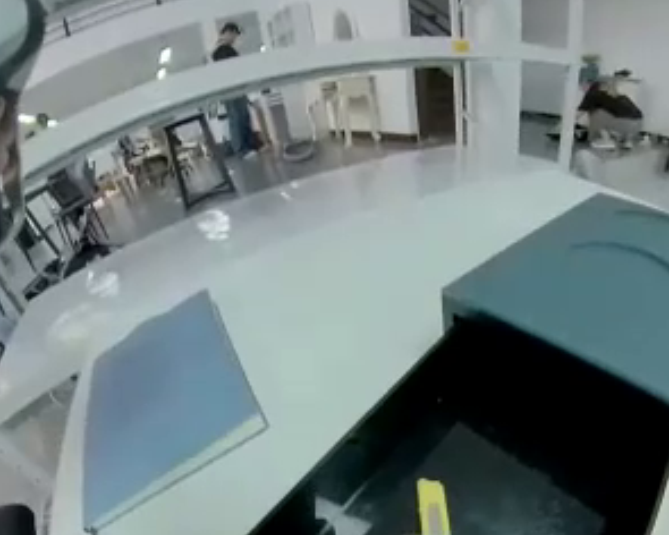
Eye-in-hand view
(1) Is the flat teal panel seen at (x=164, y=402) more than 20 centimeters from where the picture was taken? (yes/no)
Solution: yes
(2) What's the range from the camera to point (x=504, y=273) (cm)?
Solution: Roughly 18.9 centimeters from the viewpoint.
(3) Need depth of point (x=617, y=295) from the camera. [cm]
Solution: Estimated at 15.0 centimeters.
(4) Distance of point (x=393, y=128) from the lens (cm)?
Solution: The depth is 379.8 centimeters.
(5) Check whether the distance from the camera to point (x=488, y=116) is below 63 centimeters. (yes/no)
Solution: no
